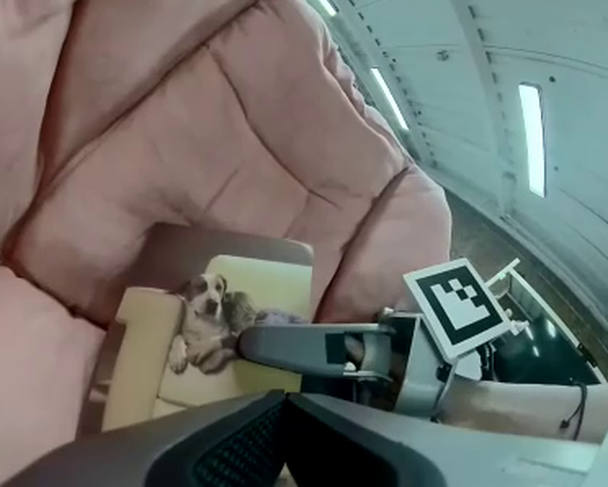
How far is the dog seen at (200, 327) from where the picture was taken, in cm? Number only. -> 15.8
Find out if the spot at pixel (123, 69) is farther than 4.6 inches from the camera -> Yes
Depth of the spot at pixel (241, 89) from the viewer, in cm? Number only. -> 27.3
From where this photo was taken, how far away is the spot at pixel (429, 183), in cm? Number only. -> 49.5
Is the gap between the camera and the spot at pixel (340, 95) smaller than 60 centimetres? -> Yes
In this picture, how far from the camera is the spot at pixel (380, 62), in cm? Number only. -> 369.3
